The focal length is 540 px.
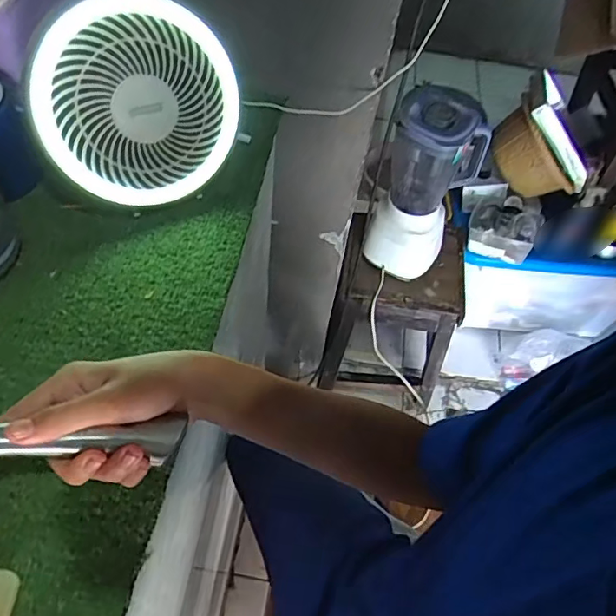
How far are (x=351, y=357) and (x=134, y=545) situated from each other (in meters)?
1.284

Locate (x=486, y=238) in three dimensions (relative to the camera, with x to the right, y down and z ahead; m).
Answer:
(0.428, -0.168, 1.295)

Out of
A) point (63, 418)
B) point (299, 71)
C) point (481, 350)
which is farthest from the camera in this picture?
point (481, 350)

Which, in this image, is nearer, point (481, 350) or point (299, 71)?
point (299, 71)

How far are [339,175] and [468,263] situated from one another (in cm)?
57.3

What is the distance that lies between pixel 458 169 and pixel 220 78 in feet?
2.191

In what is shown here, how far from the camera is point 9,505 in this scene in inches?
15.29

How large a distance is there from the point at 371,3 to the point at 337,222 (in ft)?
1.291

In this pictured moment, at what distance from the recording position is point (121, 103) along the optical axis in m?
0.487

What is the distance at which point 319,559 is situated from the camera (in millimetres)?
706

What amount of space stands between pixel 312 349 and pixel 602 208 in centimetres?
80.3

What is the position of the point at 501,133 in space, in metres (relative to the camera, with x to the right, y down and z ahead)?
(0.463, -0.417, 1.287)

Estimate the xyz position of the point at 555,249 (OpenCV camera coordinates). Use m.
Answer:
(0.625, -0.148, 1.361)

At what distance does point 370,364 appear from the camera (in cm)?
163.4

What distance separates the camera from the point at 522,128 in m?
1.261

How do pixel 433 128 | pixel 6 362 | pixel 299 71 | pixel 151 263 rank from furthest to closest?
pixel 299 71 > pixel 433 128 > pixel 151 263 > pixel 6 362

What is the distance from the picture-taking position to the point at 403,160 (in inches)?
42.01

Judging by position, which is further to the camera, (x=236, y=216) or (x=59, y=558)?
(x=236, y=216)

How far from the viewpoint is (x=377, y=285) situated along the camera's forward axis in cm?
125.9

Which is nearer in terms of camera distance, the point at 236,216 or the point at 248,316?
the point at 236,216

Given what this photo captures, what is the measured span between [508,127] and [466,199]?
0.204m

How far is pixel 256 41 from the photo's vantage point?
100.6 centimetres

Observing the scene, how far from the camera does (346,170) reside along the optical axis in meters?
0.935
